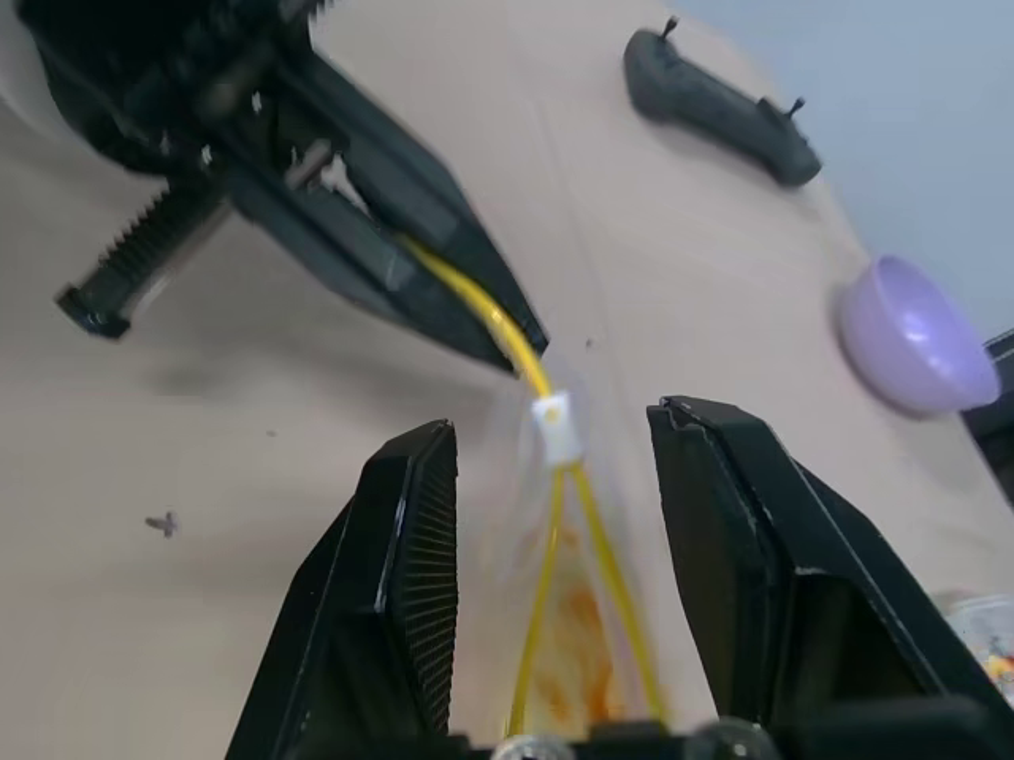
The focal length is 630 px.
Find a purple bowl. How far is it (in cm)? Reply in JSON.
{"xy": [919, 336], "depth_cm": 48.3}
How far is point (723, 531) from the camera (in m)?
0.066
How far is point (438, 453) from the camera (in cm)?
8.6
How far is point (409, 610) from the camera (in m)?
0.065
